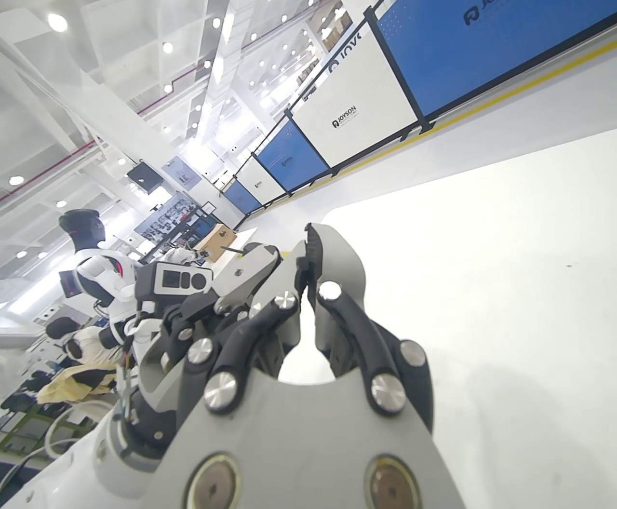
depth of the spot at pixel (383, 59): 1.9 metres
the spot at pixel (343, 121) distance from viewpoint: 2.5 metres
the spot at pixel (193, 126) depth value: 5.4 metres
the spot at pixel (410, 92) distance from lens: 2.0 metres
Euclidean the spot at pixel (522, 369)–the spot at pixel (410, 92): 2.5 metres
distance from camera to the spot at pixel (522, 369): 0.2 metres
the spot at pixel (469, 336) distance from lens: 0.2 metres
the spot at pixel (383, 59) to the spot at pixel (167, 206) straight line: 4.9 metres
